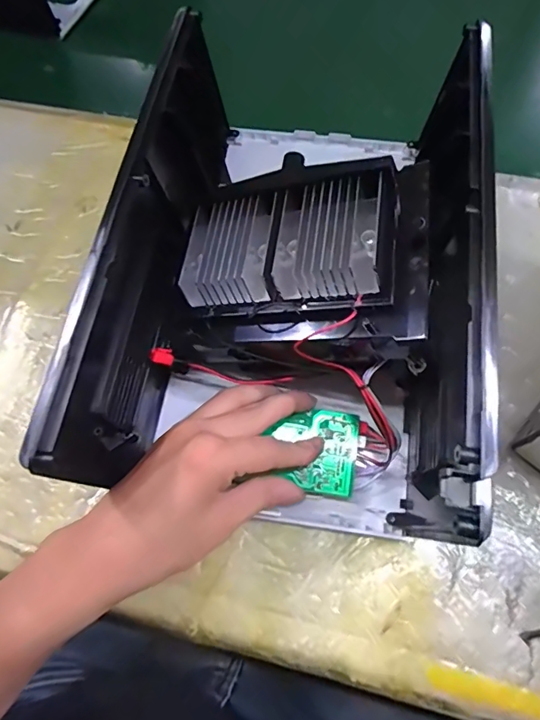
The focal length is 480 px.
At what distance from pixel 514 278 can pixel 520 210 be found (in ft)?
0.242

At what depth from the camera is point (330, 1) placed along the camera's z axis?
2.058 ft

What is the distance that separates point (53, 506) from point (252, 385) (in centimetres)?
16.4

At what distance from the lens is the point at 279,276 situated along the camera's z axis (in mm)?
319

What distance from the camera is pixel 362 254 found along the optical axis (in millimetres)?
288

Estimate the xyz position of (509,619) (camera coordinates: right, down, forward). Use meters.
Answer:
(0.153, 0.162, 0.314)

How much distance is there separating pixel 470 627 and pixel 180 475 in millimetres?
208

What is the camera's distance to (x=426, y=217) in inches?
10.99

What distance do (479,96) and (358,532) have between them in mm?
297

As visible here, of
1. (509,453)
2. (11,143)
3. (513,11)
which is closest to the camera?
(509,453)

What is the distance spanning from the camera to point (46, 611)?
274 mm

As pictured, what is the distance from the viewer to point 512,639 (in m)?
0.311

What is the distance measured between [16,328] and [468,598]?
39.5cm

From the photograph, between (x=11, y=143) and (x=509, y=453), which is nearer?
(x=509, y=453)

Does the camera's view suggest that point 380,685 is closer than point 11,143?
Yes

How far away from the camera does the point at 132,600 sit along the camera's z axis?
332 mm

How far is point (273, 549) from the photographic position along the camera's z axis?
337 millimetres

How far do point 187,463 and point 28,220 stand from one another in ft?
1.013

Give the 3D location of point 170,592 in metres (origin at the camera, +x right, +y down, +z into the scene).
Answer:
(-0.064, 0.149, 0.332)

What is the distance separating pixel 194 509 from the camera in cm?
27.8

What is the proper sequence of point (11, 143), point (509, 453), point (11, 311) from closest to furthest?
point (509, 453)
point (11, 311)
point (11, 143)

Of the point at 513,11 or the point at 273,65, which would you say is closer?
the point at 513,11

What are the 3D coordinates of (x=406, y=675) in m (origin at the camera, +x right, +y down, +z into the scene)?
(0.084, 0.190, 0.310)
